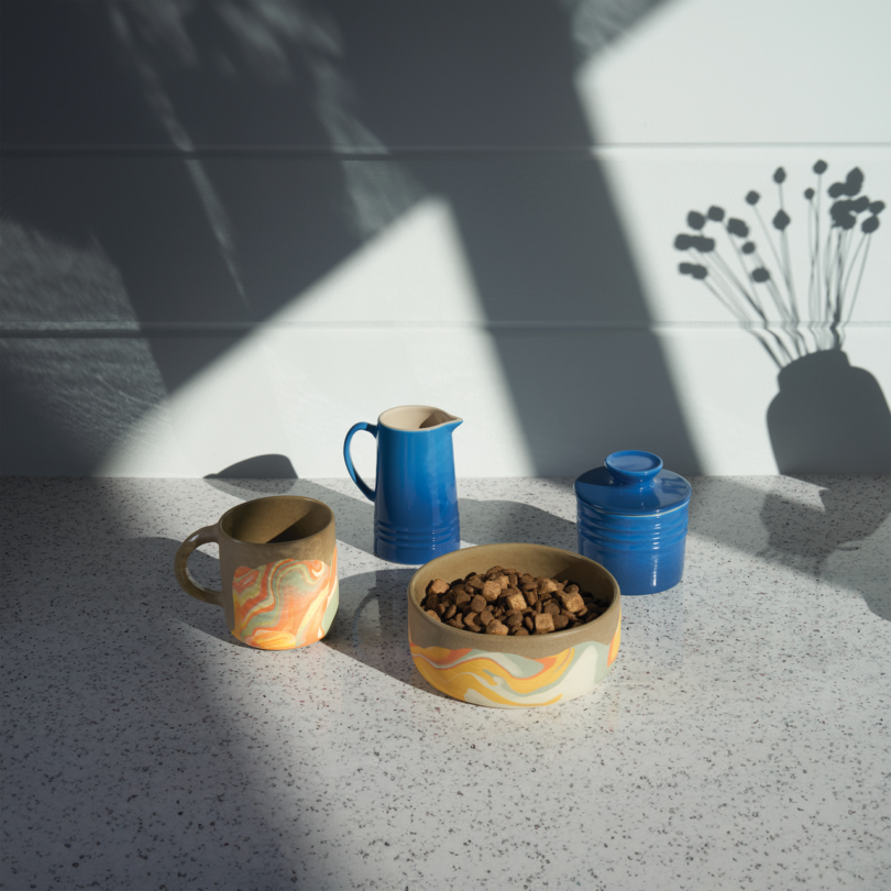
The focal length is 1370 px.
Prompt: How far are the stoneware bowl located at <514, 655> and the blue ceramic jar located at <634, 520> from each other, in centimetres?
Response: 19.4 centimeters

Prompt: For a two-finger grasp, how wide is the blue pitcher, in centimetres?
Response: 8.0 centimeters

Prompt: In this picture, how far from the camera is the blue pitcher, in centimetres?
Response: 113.7 centimeters

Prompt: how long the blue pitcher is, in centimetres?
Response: 13.3 centimeters

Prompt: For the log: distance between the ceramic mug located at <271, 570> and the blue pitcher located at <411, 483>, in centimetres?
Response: 18.1 centimeters

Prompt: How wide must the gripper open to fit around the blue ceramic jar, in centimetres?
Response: 9.1 centimeters

